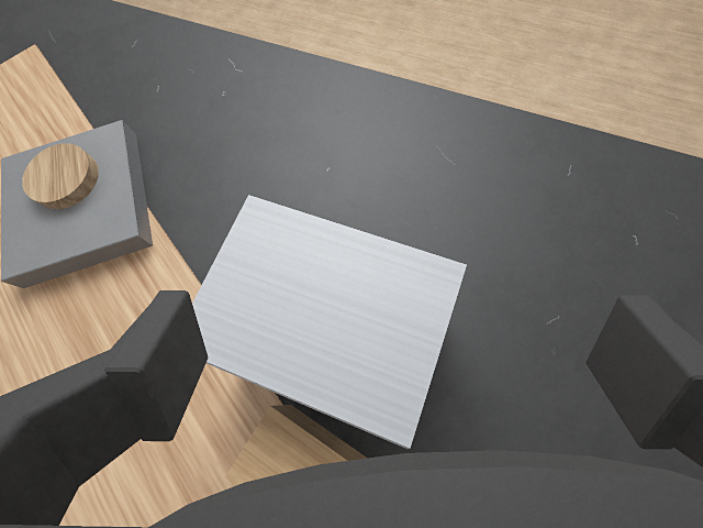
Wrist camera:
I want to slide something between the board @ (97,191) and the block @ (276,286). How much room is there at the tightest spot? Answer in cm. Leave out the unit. 7
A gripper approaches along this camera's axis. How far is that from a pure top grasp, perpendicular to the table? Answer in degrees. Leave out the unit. 20
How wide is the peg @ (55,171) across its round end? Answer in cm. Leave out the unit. 3
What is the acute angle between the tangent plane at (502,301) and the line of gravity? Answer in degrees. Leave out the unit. 90
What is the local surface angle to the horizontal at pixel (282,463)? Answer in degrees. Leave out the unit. 0
